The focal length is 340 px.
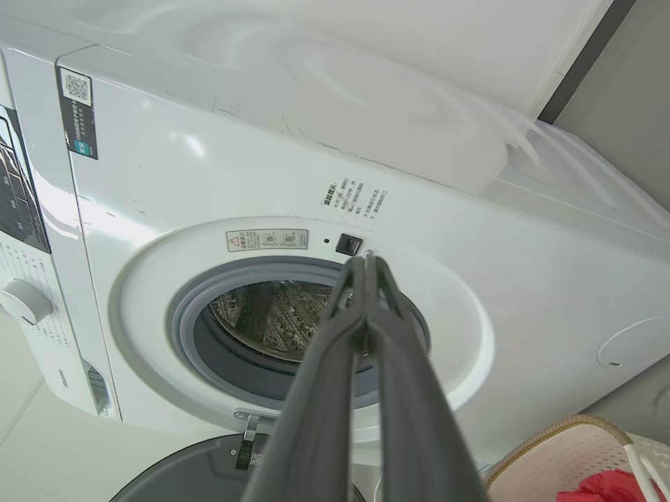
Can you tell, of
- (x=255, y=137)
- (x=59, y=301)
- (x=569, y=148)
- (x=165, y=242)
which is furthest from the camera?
(x=569, y=148)

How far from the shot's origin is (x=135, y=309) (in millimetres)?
427

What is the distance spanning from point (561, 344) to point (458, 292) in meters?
0.16

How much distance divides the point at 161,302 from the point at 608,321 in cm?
52.3

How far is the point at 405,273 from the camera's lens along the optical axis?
36.4 cm

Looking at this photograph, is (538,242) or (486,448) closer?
(538,242)

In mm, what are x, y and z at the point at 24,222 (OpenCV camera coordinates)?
(-299, -28, 341)

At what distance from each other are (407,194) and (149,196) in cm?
21.8

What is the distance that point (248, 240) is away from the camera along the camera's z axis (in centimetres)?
34.8

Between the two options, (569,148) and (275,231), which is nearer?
(275,231)

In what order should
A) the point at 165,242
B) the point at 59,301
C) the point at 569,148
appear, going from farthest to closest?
the point at 569,148, the point at 59,301, the point at 165,242

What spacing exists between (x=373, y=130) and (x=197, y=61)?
0.553 ft

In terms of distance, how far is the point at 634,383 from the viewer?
0.46 meters

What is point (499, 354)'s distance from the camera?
416 mm

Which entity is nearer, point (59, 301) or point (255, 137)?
point (255, 137)

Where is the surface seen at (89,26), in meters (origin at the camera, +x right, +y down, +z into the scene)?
(-0.209, -0.192, 0.294)

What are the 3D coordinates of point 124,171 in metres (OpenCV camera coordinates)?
(-0.170, -0.065, 0.287)

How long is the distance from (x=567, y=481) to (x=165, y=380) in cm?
62.7

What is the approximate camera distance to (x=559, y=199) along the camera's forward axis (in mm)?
345

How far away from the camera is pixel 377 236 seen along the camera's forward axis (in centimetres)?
33.3

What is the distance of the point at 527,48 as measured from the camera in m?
0.71

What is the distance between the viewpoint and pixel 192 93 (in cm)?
25.8

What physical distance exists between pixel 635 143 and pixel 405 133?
0.52 meters
